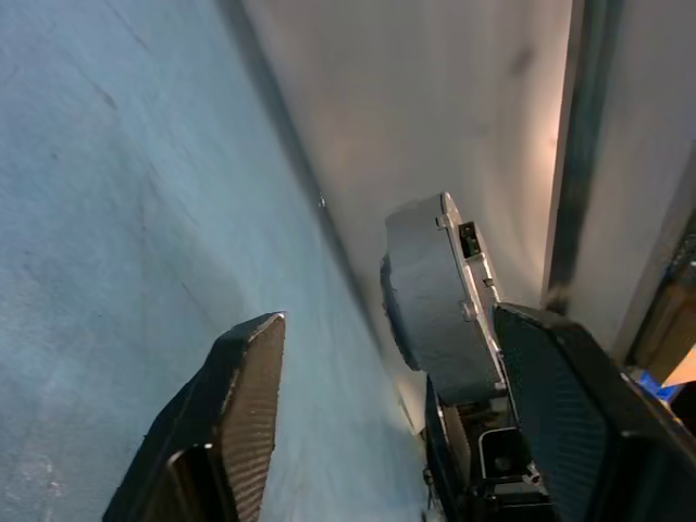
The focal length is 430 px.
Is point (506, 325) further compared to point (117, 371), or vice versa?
point (117, 371)

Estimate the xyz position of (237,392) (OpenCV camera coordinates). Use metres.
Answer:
(-0.018, 0.021, 0.071)

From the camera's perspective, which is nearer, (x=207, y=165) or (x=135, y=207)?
(x=135, y=207)

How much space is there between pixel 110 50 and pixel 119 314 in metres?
0.132

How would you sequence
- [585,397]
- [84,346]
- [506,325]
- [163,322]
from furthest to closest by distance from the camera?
[163,322] → [84,346] → [506,325] → [585,397]

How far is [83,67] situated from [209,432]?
0.186 metres

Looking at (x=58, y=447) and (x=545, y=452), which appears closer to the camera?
(x=545, y=452)

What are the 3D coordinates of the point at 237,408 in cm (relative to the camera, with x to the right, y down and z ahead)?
(-1.8, 2.4, 7.1)

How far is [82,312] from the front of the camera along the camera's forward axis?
0.148m

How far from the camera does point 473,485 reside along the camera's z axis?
6.61 inches

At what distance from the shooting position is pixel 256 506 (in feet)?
0.248

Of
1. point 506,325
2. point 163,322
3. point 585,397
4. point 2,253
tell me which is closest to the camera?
point 585,397

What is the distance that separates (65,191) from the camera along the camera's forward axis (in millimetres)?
156

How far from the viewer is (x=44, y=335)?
130 millimetres

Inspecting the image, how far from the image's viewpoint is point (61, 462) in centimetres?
12.3

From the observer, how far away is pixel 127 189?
0.630 ft

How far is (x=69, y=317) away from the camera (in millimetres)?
142

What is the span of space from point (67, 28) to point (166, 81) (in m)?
0.075

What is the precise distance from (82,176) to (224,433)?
145 mm

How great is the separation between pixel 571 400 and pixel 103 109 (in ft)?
0.684

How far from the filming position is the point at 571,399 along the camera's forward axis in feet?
0.233

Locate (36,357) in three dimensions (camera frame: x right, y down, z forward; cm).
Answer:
(-9.2, 2.8, 12.5)

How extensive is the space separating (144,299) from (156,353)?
0.079ft
